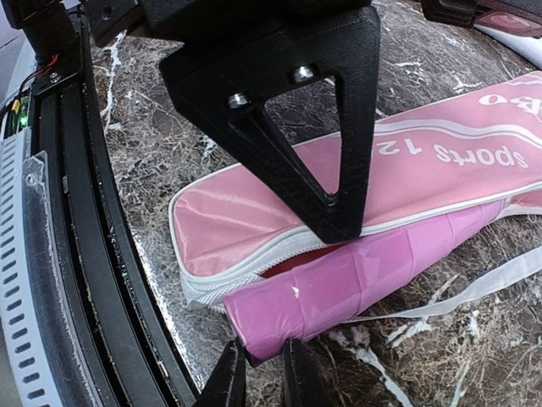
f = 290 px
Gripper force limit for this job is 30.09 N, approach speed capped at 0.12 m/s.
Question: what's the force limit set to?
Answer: The gripper force limit is 30.09 N.

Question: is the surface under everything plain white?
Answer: No, it's dark and marbled.

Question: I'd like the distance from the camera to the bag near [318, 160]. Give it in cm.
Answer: 16.9 cm

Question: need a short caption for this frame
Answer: A black gripper over a pink bag on a marbled surface.

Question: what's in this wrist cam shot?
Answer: A pink zippered bag with white trim lies on a dark marbled surface, with a shiny pink-purple wrapped object at its open zipper and black gripper parts in the foreground.

